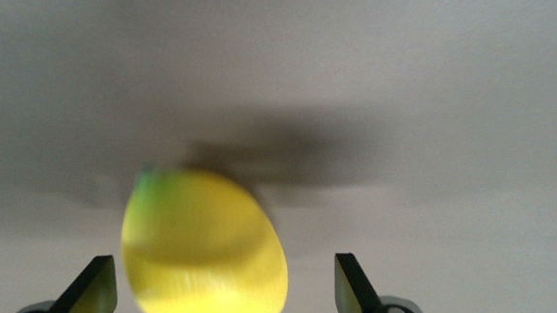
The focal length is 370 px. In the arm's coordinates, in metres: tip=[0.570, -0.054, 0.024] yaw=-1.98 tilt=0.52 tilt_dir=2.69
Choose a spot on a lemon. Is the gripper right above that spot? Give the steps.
Lemon: pixel (203, 257)
Where the gripper would land: (226, 259)
Offset right in the image ≈ -0.006 m
Offset up in the image ≈ 0.022 m
Image right, in the arm's axes = (cos(yaw), sin(yaw)) = (cos(-1.98), sin(-1.98)) = (-0.398, -0.917)
Image up, in the arm's axes = (-sin(yaw), cos(yaw)) = (0.917, -0.398)
Move = offset right × image right + offset up × image up = -0.006 × (-0.398, -0.917) + 0.022 × (0.917, -0.398) = (0.023, -0.003) m
New position = tip + move = (0.570, -0.054) + (0.023, -0.003) = (0.593, -0.057) m
Length of the move = √(0.023² + (-0.003)²) = 0.023 m
Lined up (within 0.02 m)? 0.023 ≥ 0.02, so no
